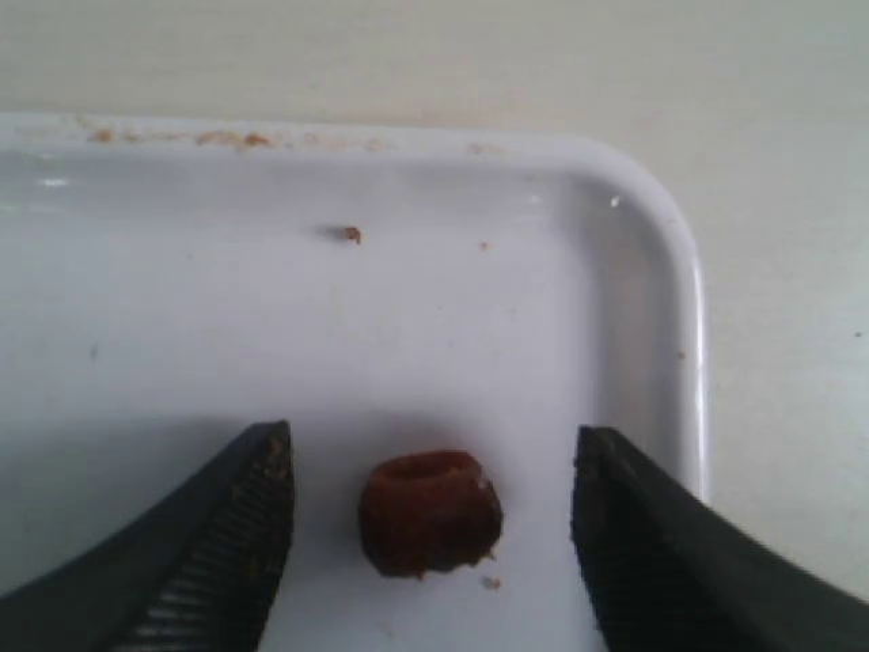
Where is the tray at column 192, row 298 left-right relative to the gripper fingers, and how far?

47 millimeters to the left

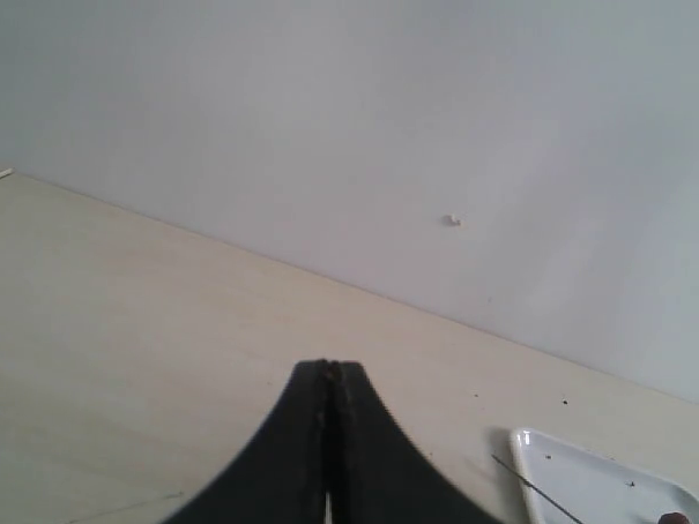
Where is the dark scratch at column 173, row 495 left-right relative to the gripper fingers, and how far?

96 millimeters to the left

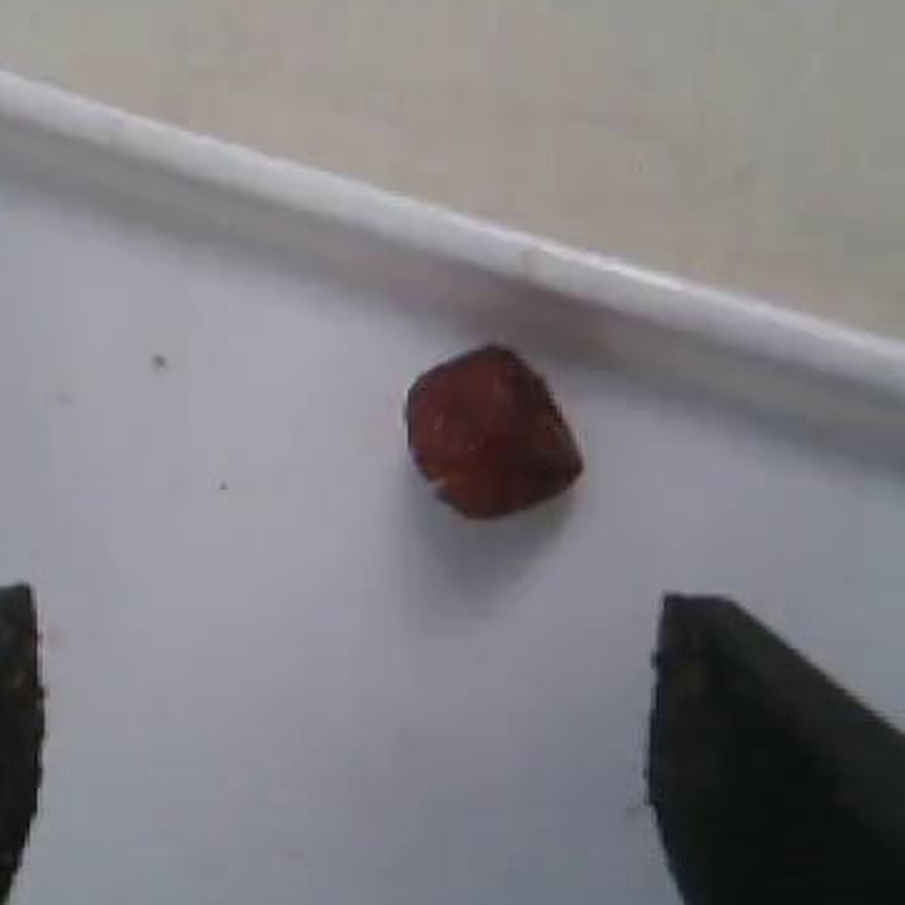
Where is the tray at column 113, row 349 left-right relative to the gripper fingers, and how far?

42 millimeters to the left

